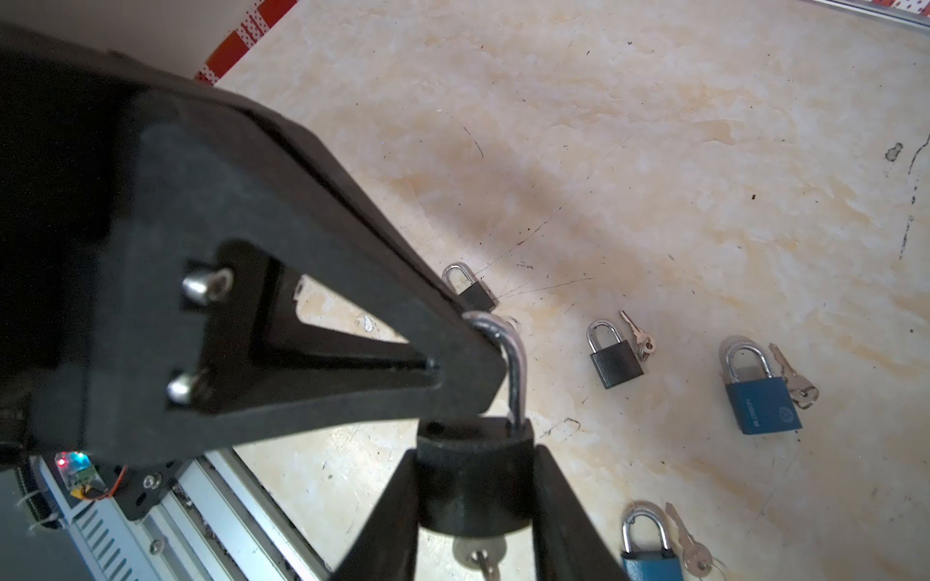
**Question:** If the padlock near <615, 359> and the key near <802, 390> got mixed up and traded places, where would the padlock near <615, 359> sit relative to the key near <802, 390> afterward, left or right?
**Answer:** Right.

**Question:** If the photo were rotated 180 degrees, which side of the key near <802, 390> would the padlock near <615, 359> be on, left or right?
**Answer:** Right.

